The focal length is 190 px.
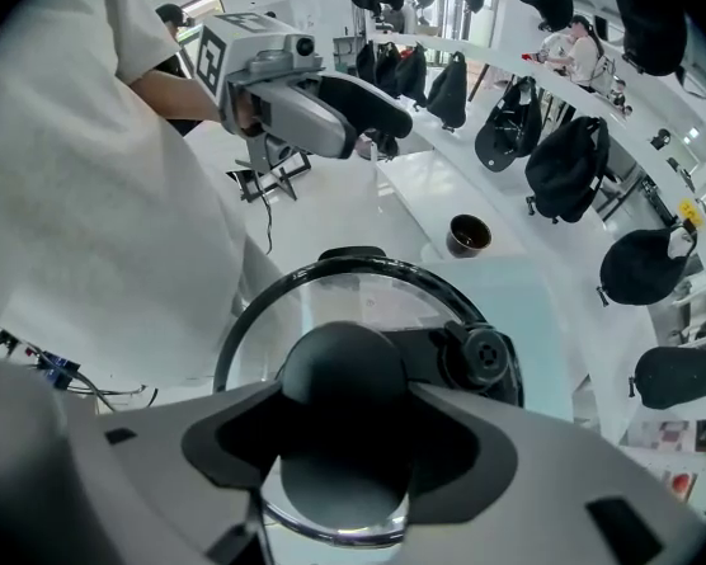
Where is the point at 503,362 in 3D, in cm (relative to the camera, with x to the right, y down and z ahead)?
(10.1, 5.2, 10.3)

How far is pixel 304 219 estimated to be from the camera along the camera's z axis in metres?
1.384

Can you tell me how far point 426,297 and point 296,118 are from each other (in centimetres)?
15.6

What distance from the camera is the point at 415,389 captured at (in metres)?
0.094

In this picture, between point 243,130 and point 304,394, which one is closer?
point 304,394

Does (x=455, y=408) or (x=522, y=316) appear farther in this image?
(x=522, y=316)

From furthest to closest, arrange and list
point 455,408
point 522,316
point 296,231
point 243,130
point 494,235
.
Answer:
point 296,231 > point 494,235 > point 522,316 > point 243,130 > point 455,408

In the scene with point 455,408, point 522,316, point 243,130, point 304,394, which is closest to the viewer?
point 455,408

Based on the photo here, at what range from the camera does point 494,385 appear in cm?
10.1

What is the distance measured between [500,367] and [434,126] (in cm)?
93.8

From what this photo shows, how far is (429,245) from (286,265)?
0.955 m

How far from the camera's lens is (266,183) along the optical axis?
1.525m

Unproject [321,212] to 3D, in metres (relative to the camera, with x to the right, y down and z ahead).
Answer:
(-0.233, -0.529, 1.394)

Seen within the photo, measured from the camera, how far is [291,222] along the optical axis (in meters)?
1.380

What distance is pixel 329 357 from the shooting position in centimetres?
9.7

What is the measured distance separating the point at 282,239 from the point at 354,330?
137.4 cm

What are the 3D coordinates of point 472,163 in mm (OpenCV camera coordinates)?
(434, -436, 570)

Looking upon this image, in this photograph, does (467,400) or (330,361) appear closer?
(467,400)

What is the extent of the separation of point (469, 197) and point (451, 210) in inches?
8.17

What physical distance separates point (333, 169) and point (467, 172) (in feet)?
4.398

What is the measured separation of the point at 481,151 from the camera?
0.465 m

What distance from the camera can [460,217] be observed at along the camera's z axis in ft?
2.898

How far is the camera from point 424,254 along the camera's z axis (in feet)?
3.829
